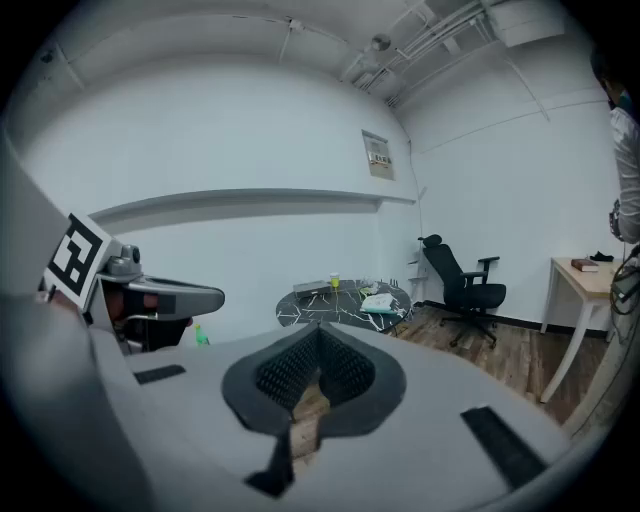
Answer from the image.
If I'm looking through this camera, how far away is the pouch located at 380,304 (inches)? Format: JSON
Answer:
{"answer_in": 26.3}
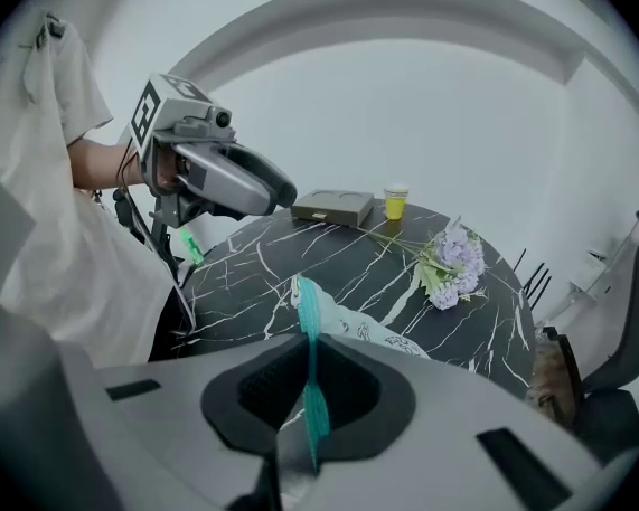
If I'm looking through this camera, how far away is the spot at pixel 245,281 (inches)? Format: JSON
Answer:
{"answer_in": 13.5}
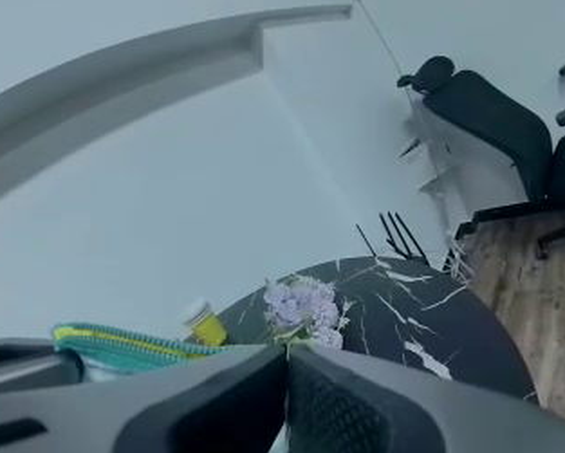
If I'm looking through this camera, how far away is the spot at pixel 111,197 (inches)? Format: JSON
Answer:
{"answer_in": 26.4}
